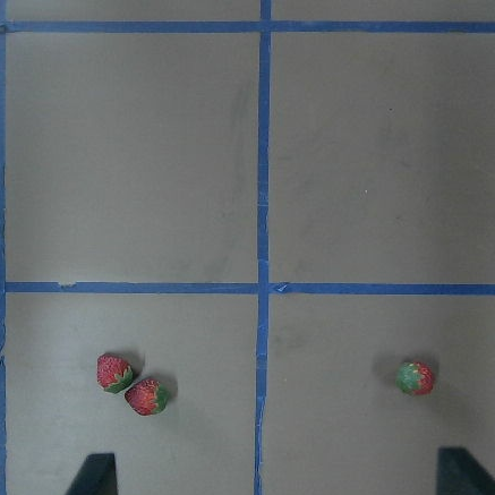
[request] How far apart are the fingertips and the single strawberry?
[reply] 0.336 m
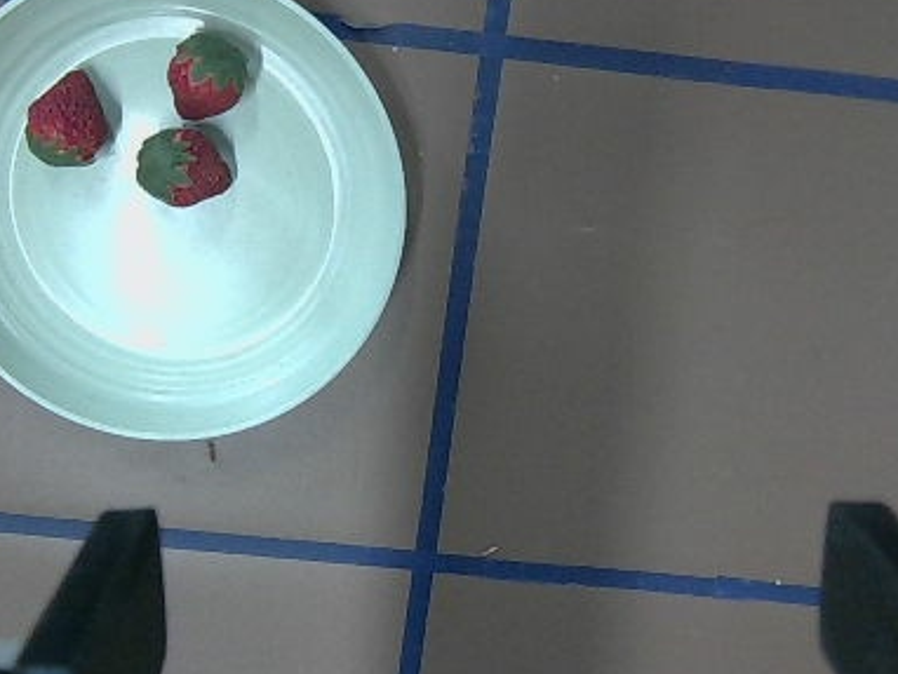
[request] How far apart are the fingertips and the plate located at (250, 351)?
[reply] 0.328 m
